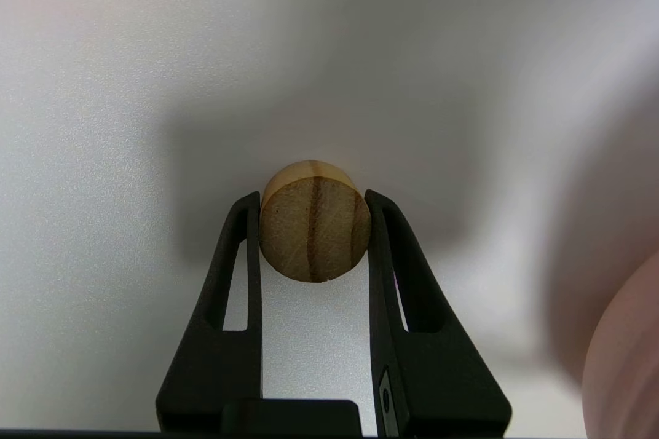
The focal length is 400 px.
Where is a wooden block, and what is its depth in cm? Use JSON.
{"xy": [315, 229], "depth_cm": 10.7}
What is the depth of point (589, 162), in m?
0.130
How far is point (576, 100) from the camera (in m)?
0.123
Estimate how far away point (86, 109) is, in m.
0.119
